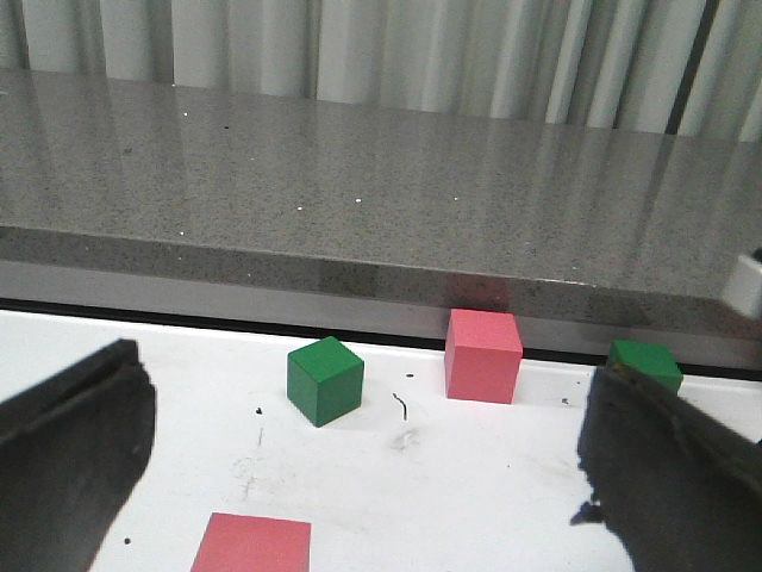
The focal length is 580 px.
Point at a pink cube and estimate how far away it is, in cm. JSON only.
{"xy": [482, 348], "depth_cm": 50.6}
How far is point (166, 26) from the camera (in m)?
1.095
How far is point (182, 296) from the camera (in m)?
0.589
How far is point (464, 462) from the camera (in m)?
0.469
